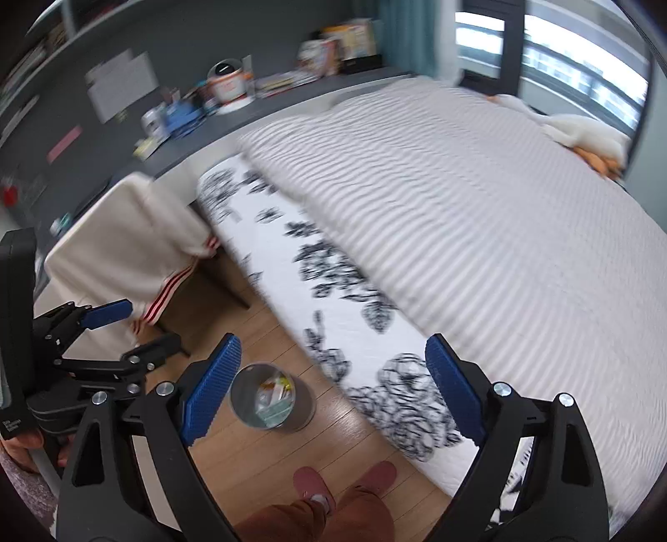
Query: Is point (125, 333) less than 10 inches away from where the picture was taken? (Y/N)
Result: N
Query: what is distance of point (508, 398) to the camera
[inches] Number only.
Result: 2.6
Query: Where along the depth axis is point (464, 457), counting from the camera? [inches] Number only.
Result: 10.4
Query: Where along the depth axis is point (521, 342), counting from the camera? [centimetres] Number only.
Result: 30.6
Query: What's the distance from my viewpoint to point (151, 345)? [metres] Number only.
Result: 0.135
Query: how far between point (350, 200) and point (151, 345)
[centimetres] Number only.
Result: 44.8
